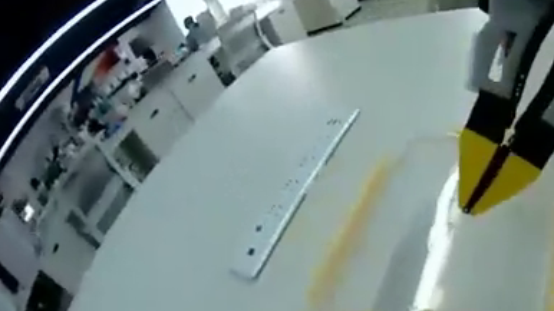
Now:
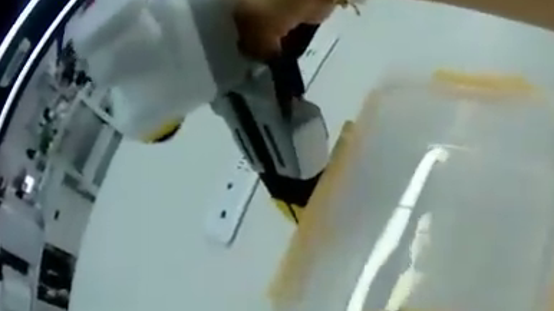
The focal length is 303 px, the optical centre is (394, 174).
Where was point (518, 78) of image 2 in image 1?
hidden
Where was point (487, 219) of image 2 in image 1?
[496, 246]
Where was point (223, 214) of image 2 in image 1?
[250, 251]
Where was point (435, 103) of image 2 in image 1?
[448, 161]
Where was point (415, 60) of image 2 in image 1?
[429, 129]
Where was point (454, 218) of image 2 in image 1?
[468, 247]
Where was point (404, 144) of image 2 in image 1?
[422, 193]
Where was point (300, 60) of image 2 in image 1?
[327, 128]
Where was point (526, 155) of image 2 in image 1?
[524, 195]
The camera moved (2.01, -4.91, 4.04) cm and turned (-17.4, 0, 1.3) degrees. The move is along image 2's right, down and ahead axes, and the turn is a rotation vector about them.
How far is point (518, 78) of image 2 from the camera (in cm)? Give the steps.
Same point in image 1: hidden, so can't triangulate
Estimated depth ≈ 25.7 cm
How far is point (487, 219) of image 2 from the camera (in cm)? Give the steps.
Same point in image 1: (496, 246)
Lens distortion: too large to triangulate
Estimated depth ≈ 21.1 cm
